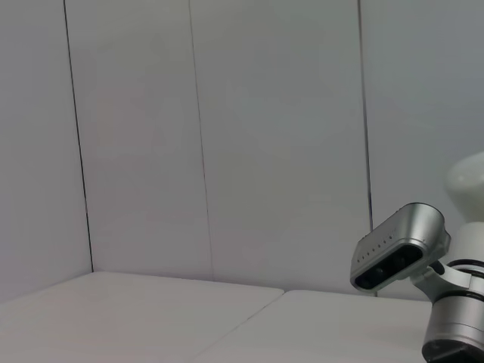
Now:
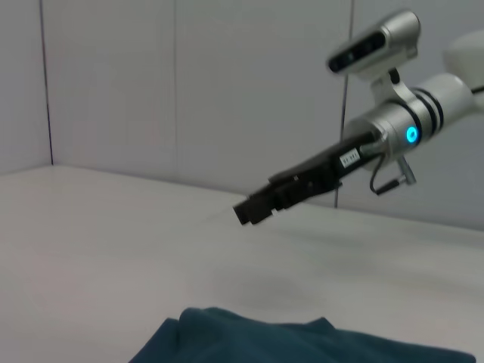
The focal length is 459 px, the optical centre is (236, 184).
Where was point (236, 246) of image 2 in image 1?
[279, 347]
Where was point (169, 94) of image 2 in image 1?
[199, 194]
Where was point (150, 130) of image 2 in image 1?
[184, 229]
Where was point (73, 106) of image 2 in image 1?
[111, 213]
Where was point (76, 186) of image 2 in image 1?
[117, 292]
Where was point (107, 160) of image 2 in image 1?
[145, 262]
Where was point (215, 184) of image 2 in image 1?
[251, 277]
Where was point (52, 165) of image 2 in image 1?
[93, 271]
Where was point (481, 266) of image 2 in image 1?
out of view
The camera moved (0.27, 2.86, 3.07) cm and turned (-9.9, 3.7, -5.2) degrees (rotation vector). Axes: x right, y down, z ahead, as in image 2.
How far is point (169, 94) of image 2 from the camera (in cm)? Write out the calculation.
Match in image 1: (199, 194)
Lens distortion: small
With the camera's turn undone = (199, 194) rotated by (9.9, -3.7, 5.2) degrees = (171, 109)
Disparity in y = 109 - 94 = 15 px
Pixels from centre = 109 - 184 = -75 px
Depth = (focal length × move down - pixels from centre × move ahead) / disparity = (459 × 2.86 - (-75) × 3.07) / 15 = (1312.74 - (-230.25)) / 15 = 1542.99 / 15 = 102.9 cm
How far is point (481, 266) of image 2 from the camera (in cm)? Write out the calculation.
Match in image 1: out of view, so can't triangulate
Estimated depth ≈ 64.7 cm
